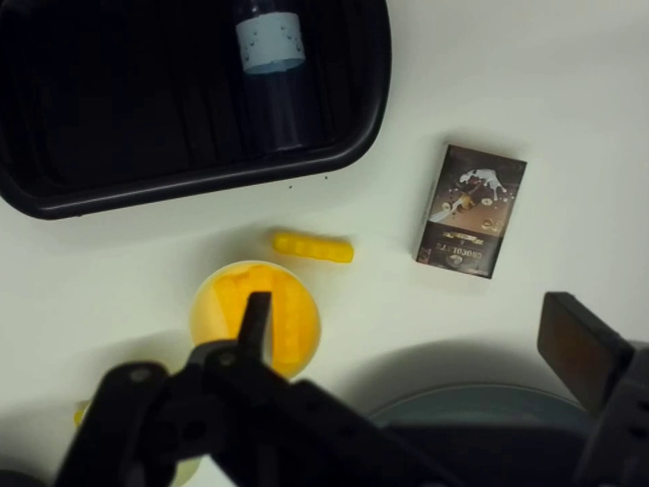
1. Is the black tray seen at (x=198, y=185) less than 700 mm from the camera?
yes
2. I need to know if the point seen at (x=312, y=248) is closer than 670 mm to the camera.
yes
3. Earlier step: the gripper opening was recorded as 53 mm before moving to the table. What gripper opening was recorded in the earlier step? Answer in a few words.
53 mm
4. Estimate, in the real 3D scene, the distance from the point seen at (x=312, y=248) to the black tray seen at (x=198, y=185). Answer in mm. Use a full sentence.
The segment joining the point seen at (x=312, y=248) and the black tray seen at (x=198, y=185) has a length of 80 mm.
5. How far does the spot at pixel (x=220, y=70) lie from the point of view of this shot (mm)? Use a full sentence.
The spot at pixel (x=220, y=70) has a depth from the camera of 305 mm.
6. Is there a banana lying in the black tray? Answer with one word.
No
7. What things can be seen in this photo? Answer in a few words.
Black tray, bottle, chocolate box, yellow sticks, cup, grey dish
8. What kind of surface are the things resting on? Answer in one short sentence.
They are resting on a plain white surface.
